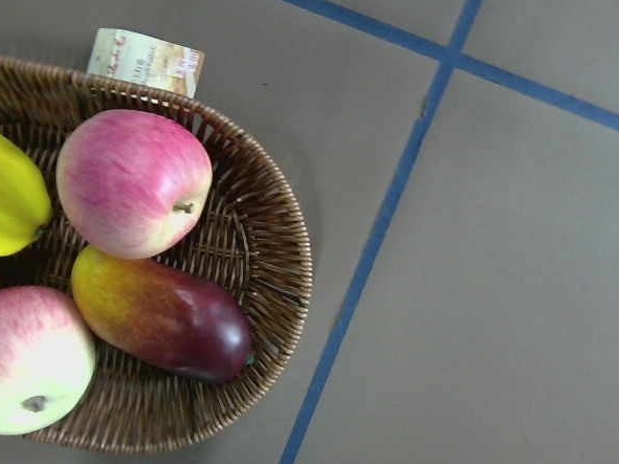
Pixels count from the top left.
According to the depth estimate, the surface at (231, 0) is 315 mm from the camera.
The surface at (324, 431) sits 354 mm from the camera.
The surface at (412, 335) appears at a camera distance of 344 mm.
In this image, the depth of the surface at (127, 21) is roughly 317 mm.
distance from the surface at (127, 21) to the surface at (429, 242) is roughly 251 mm
